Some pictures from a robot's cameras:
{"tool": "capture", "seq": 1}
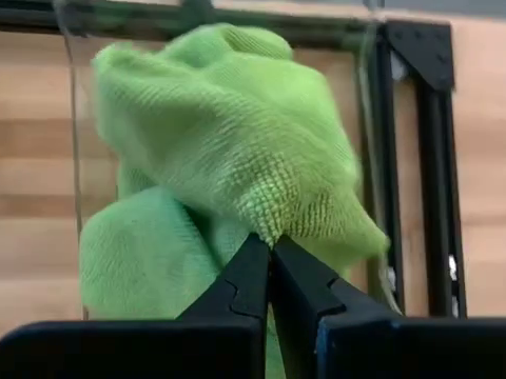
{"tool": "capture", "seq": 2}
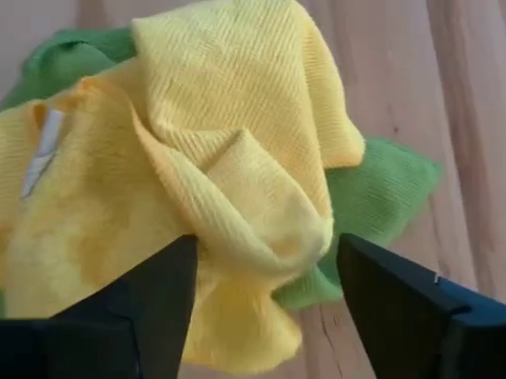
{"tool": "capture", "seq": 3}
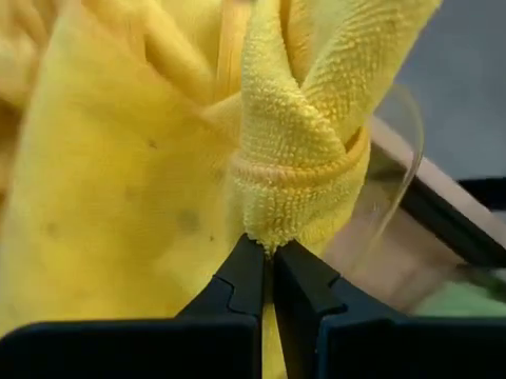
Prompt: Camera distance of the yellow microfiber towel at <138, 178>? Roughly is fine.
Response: about 6 inches

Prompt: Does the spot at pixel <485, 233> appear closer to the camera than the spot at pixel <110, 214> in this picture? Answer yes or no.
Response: no

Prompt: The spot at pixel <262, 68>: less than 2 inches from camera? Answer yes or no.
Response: no

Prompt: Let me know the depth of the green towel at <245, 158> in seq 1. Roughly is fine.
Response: about 4 inches

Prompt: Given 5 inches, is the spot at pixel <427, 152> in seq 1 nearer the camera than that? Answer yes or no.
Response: no

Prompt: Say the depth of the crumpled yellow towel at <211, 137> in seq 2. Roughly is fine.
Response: about 5 inches

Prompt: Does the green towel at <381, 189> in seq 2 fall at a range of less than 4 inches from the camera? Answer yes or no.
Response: no

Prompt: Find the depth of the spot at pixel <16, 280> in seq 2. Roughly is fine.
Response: about 4 inches

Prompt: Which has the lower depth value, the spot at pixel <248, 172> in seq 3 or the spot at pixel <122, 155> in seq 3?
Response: the spot at pixel <248, 172> in seq 3

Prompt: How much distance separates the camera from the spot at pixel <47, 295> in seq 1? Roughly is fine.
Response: about 10 inches

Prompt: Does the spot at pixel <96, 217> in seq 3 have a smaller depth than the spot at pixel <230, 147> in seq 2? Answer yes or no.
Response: no

